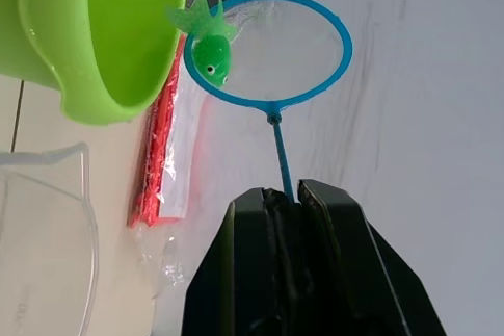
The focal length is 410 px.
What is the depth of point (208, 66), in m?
0.18
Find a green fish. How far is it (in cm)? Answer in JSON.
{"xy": [214, 33], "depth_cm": 18.0}
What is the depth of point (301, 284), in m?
0.07
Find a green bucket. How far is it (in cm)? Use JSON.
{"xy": [87, 32], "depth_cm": 14.0}
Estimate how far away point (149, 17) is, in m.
0.22
